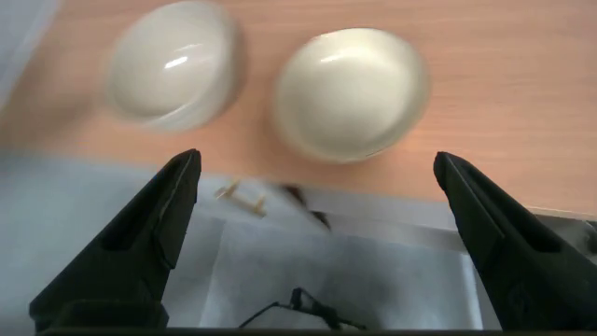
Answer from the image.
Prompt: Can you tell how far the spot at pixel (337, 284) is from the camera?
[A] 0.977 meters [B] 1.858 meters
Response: [A] 0.977 meters

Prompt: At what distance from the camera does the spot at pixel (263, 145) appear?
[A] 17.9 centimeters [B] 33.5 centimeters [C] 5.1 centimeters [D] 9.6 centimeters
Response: [B] 33.5 centimeters

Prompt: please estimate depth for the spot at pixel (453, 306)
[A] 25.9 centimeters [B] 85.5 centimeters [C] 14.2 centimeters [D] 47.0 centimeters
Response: [B] 85.5 centimeters

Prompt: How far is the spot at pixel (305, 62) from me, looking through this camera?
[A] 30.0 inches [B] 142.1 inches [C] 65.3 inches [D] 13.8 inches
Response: [D] 13.8 inches

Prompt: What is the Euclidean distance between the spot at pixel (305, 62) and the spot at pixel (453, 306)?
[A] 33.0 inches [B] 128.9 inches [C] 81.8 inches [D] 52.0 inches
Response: [A] 33.0 inches

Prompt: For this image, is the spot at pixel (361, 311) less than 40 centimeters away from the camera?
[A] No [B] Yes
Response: [A] No

